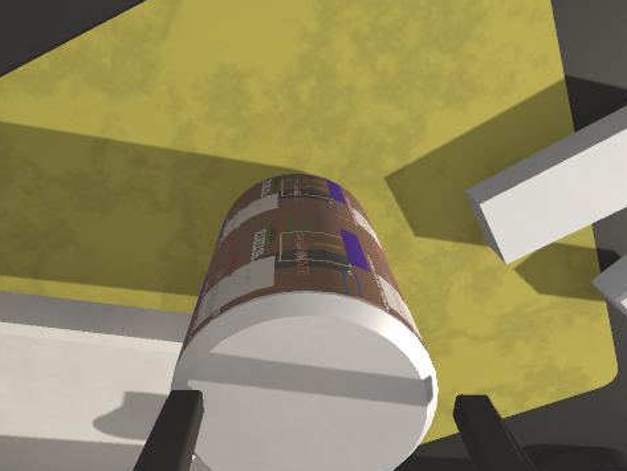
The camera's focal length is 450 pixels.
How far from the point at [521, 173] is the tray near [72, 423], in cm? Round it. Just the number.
28
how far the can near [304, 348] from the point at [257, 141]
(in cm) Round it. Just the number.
11
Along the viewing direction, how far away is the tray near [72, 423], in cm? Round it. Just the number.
26
